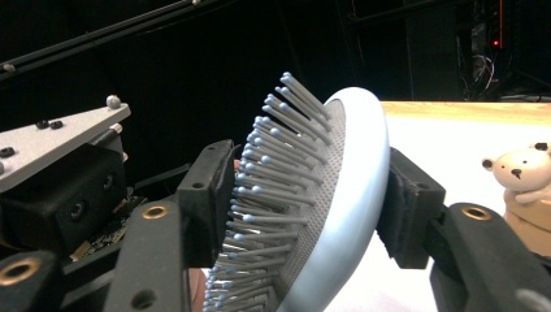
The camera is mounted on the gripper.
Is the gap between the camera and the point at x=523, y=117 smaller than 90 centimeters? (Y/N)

Y

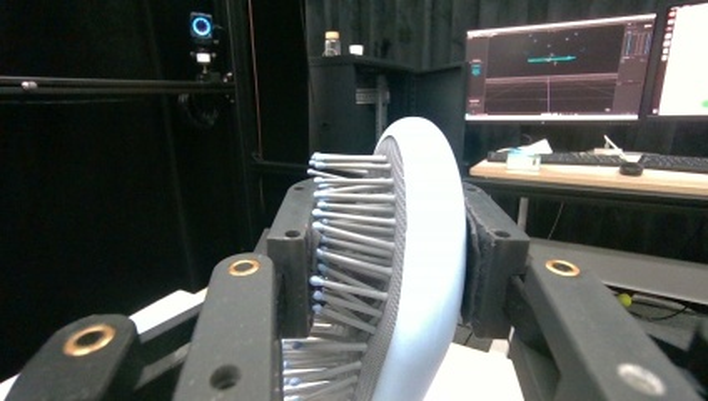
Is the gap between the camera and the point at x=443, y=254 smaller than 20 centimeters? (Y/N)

Y

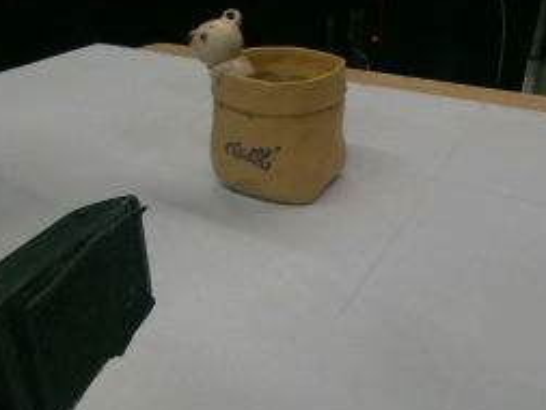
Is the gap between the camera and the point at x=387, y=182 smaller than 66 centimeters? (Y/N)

Y

